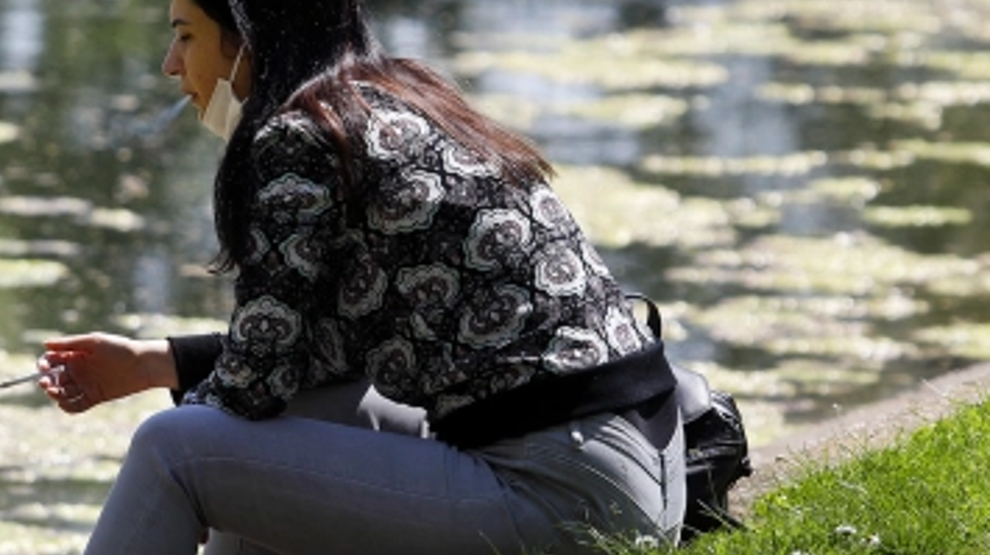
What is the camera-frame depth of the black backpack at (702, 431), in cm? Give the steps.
Edges: (642, 296), (695, 537)
Actual size parallel to the image plane ≈ 37.8 cm
Size in the image = √((695 - 642)² + (537 - 296)²) = 247 px
Focal length ≈ 6470 px
Distance = focal length × actual size / size in the image = 6470 × 37.8 / 247 = 990.1 cm
